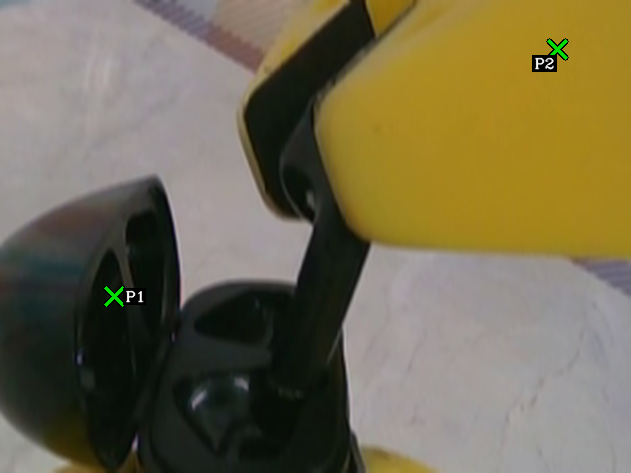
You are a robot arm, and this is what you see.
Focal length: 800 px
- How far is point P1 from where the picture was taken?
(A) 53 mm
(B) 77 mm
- B
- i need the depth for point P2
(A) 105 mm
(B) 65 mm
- B
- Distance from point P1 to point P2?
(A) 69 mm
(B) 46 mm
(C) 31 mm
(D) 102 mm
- B
